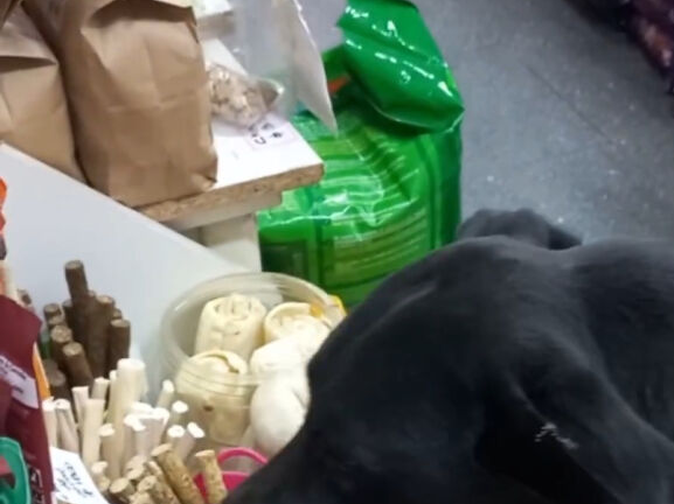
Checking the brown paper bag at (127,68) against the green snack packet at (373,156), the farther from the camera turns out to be the green snack packet.
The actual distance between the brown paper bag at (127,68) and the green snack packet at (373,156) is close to 0.54 meters.
